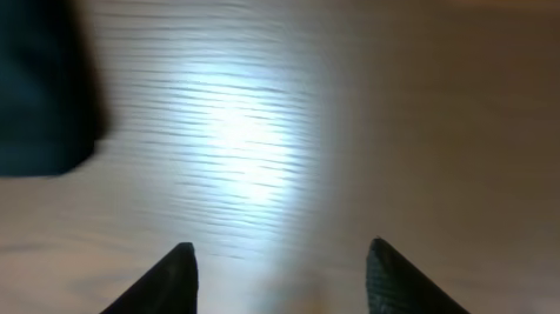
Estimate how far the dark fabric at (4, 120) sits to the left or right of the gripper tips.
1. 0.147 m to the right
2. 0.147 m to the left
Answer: 2.
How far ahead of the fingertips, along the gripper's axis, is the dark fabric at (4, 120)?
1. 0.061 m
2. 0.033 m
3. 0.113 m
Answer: 3.
